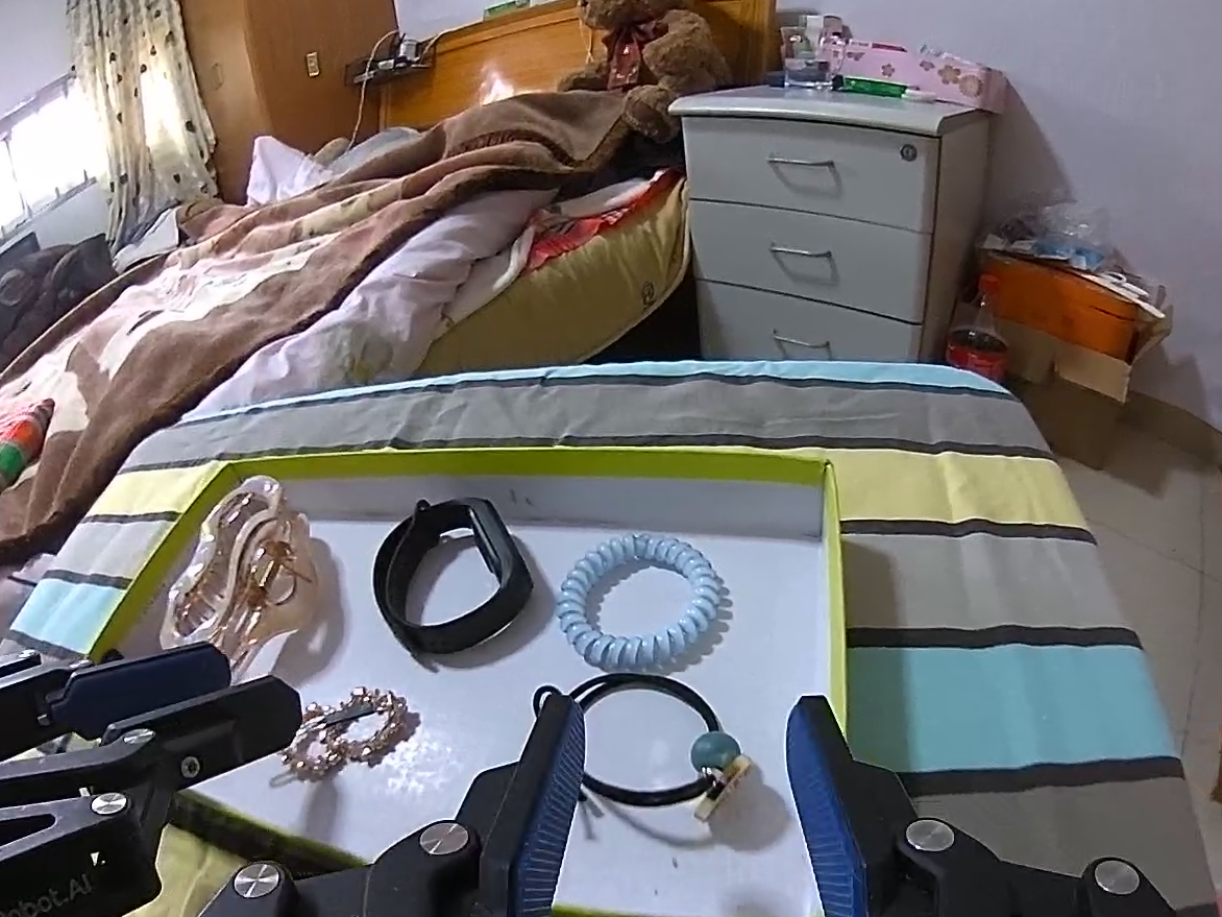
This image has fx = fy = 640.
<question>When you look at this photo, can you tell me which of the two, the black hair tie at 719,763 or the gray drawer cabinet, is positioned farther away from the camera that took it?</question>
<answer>gray drawer cabinet</answer>
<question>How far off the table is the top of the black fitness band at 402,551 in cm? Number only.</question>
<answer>1.9</answer>
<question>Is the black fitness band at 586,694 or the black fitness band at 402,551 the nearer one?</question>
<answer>black fitness band at 586,694</answer>
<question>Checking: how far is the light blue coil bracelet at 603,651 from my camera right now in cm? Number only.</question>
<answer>19.4</answer>
